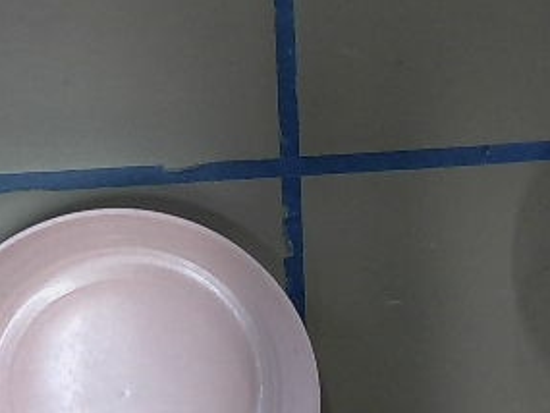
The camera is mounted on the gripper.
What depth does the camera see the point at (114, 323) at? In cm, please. 46.2 cm
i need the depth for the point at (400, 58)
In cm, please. 46.1 cm
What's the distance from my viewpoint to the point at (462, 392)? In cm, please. 48.6 cm
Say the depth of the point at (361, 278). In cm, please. 47.4 cm
